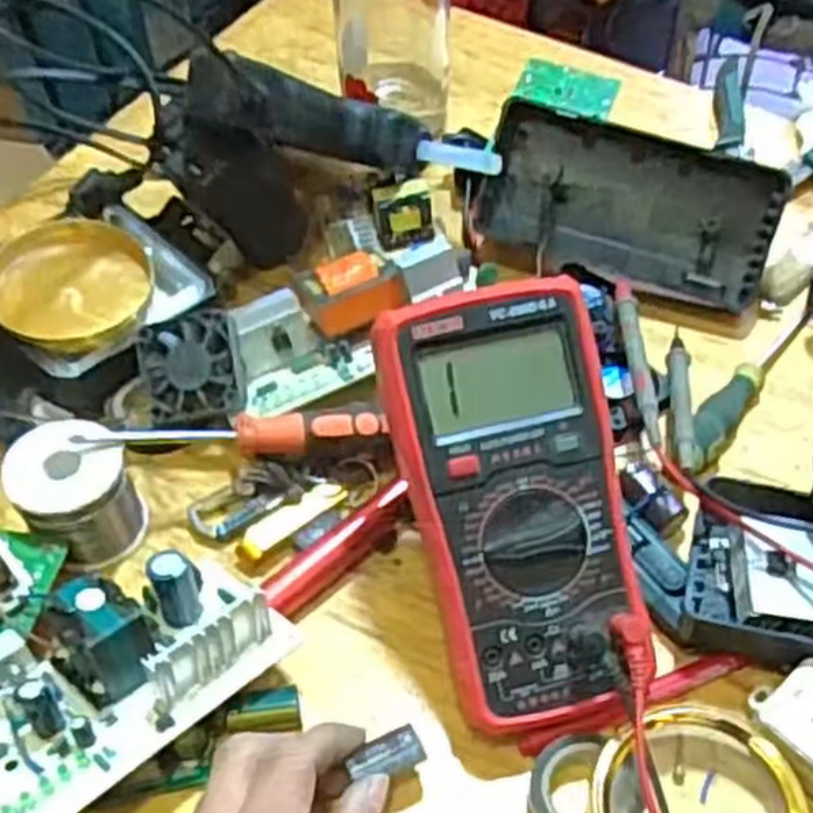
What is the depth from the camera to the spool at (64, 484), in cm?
49.2
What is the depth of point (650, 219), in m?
0.59
